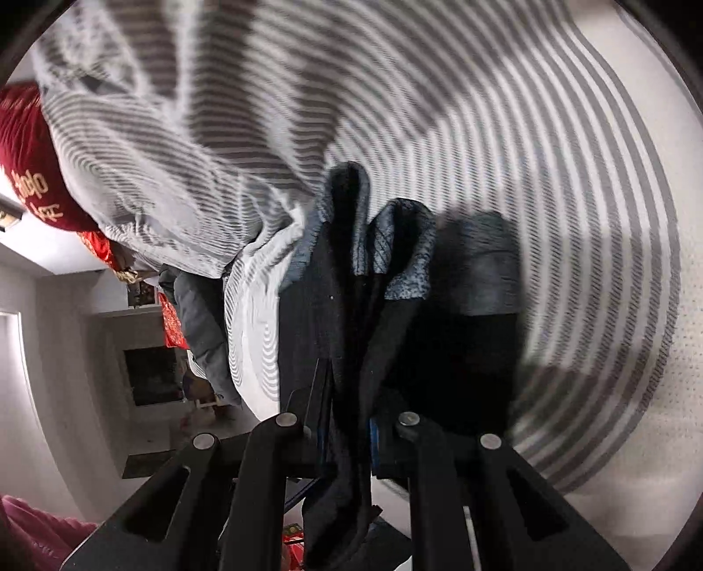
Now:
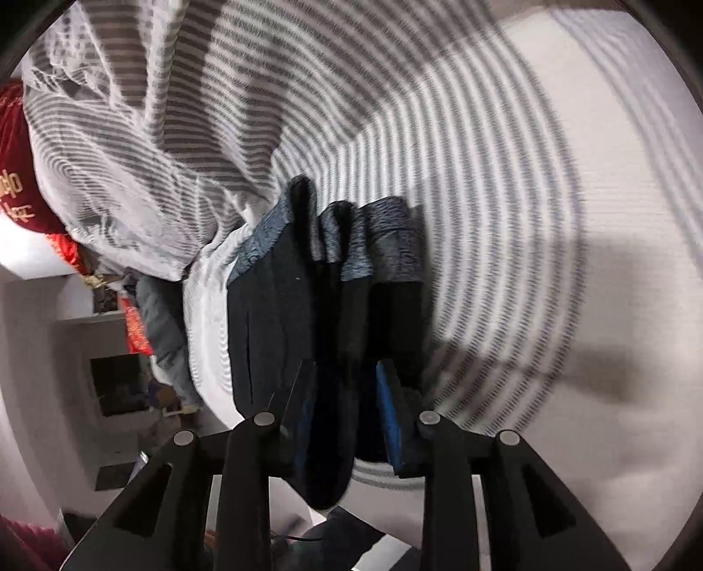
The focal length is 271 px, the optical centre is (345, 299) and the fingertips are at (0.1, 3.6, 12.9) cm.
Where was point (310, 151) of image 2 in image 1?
[373, 146]
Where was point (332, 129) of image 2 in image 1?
[399, 123]
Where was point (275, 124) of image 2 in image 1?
[331, 116]
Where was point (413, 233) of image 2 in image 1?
[513, 255]
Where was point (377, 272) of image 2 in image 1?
[477, 302]
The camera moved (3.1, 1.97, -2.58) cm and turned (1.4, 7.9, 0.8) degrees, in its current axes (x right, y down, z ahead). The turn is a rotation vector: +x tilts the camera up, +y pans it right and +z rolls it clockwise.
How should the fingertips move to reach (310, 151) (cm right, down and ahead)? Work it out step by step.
Match in image 1: (373, 146)
Lens distortion: too large to triangulate
Depth ≈ 27.0 cm
Right of the camera ≈ -3.8 cm
Down from the camera ≈ -16.6 cm
Offset = (right, down, depth) - fingertips = (-3.8, -16.6, 27.0) - (0.1, 3.6, 12.9) = (-3.9, -20.2, 14.1) cm
Would closing now pinch that exact spot? no
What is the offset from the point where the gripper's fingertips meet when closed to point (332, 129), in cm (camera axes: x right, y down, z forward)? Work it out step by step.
Match in image 1: (399, 123)
Lens distortion: too large to triangulate
Depth ≈ 23.4 cm
Right of the camera ≈ -1.3 cm
Down from the camera ≈ -17.1 cm
Offset = (right, down, depth) - fingertips = (-1.3, -17.1, 23.4) - (0.1, 3.6, 12.9) = (-1.4, -20.7, 10.5) cm
Would closing now pinch that exact spot? no
